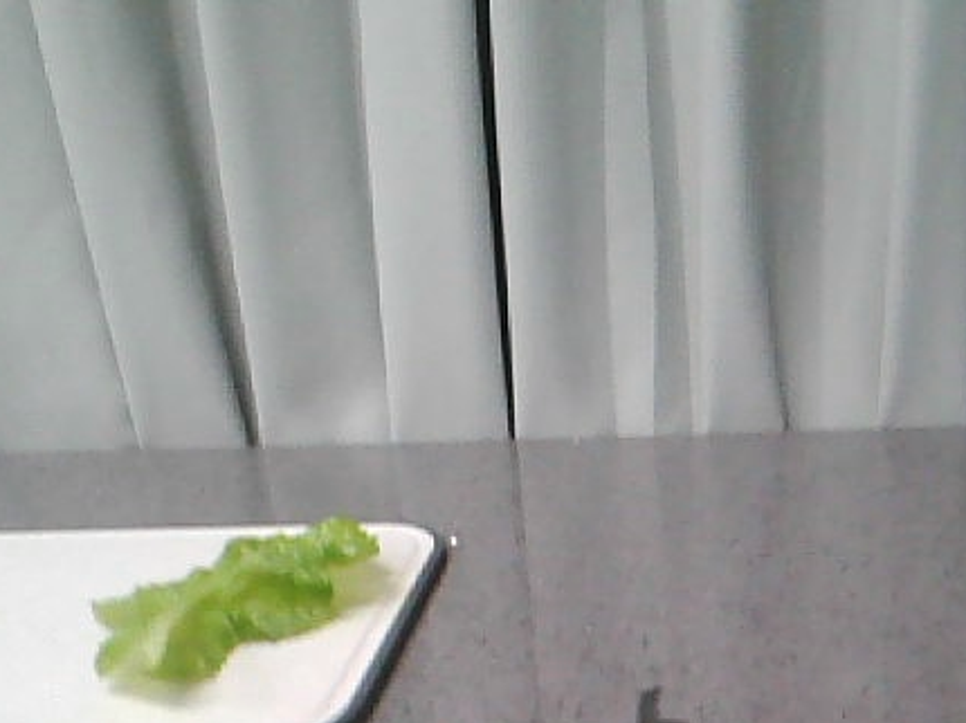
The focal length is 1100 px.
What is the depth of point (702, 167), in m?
0.730
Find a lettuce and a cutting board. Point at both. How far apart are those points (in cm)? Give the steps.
Lettuce: at (266, 589), depth ≈ 52.1 cm
Cutting board: at (1, 690), depth ≈ 47.7 cm
Gap in the image plane ≈ 10.7 cm
Depth gap = 52.1 − 47.7 = 4.4 cm
Distance = √(gap in the image plane² + depth gap²) = √(10.7² + 4.4²) = 11.6 cm
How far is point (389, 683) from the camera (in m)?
0.478
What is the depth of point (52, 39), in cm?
72.2
